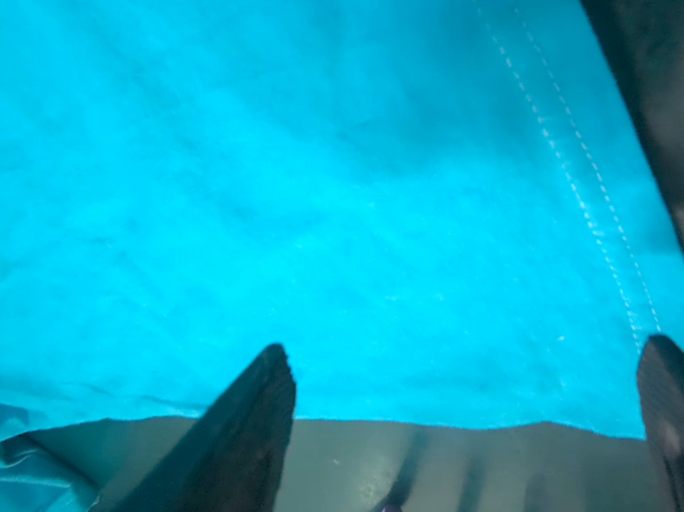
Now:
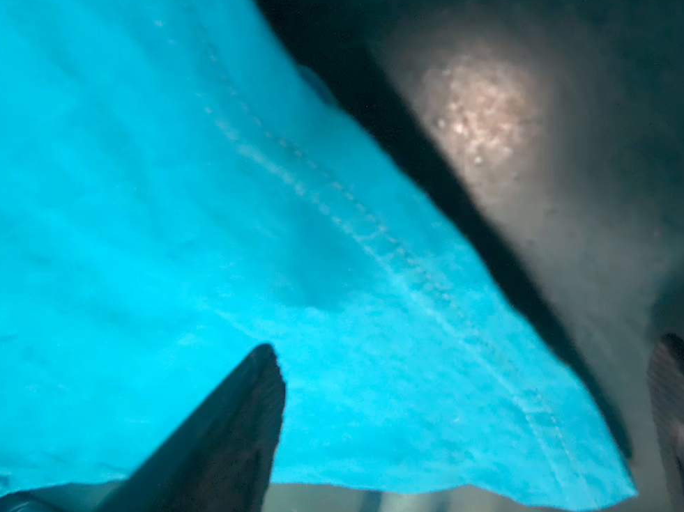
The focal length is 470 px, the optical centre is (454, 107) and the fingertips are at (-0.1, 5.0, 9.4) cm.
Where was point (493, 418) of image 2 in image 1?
[599, 336]
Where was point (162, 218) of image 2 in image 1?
[343, 98]
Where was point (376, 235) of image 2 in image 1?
[560, 117]
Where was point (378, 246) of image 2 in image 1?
[558, 129]
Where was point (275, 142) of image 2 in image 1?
[511, 9]
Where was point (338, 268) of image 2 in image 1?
[509, 156]
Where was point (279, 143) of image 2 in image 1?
[513, 10]
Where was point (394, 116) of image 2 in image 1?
[605, 11]
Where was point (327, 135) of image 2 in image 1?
[552, 9]
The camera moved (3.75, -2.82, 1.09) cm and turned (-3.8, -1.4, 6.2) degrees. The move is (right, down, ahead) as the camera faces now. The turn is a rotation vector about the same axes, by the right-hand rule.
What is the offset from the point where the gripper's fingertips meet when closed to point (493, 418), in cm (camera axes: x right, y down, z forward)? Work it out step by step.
Match in image 1: (599, 336)
Lens distortion: small
Without the rotation = (599, 336) rotated by (3.8, 1.4, -6.2) degrees = (629, 283)
Parallax in x = 629 - 493 = 136 px
Pixels from centre = 629 - 454 = 175 px
Depth = (focal length * move right - pixels from centre * move ahead) / parallax = (470 * 3.75 - 175 * 1.09) / 136 = (1762.5 - 190.75) / 136 = 1571.75 / 136 = 11.6 cm
Right of the camera ~ 0.9 cm
Down from the camera ~ 7.3 cm
From the fingertips = (right, down, depth) - fingertips = (0.9, 7.3, 11.6) - (-0.1, 5.0, 9.4) = (1.0, 2.3, 2.2) cm
Between the fingers? no
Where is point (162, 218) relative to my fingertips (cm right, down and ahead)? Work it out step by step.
Match in image 1: (343, 98)
Lens distortion: small
Without the rotation = (343, 98) rotated by (3.8, 1.4, -6.2) degrees = (353, 78)
Parallax in x = 353 - 162 = 191 px
Pixels from centre = 353 - 454 = -101 px
Depth = (focal length * move right - pixels from centre * move ahead) / parallax = (470 * 3.75 - (-101) * 1.09) / 191 = (1762.5 - (-110.09)) / 191 = 1872.59 / 191 = 9.8 cm
Right of the camera = (x - centre x) * depth / focal length = (162 - 454) * 9.8 / 470 = -6.1 cm
Down from the camera = (y - centre y) * depth / focal length = (218 - 107) * 9.8 / 470 = 2.3 cm
From the fingertips = (right, down, depth) - fingertips = (-6.1, 2.3, 9.8) - (-0.1, 5.0, 9.4) = (-6.0, -2.7, 0.4) cm
Between the fingers? no
